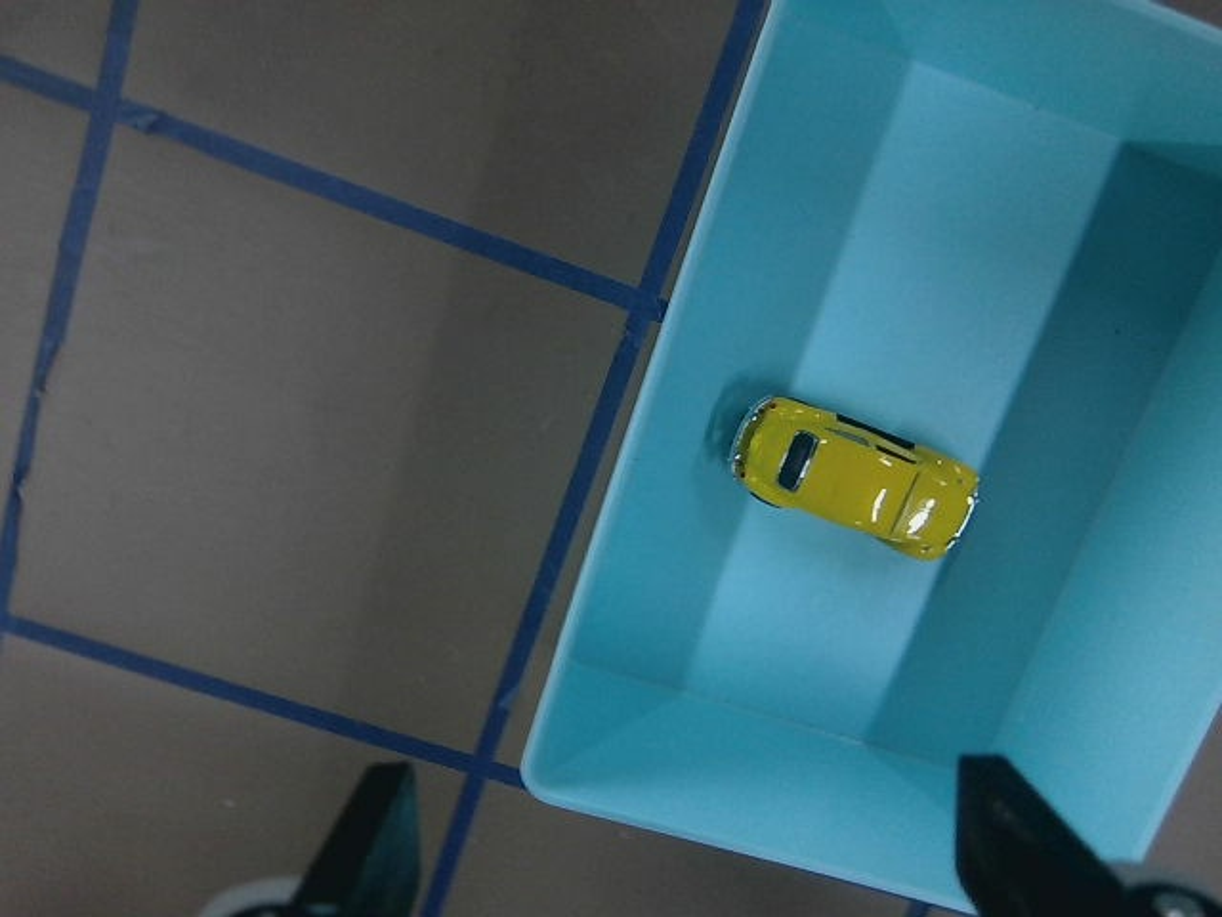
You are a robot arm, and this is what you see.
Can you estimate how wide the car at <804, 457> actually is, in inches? Approx. 1.7 in.
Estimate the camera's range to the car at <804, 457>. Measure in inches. Approx. 14.5 in.
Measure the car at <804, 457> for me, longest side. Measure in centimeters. Approx. 10.6 cm.
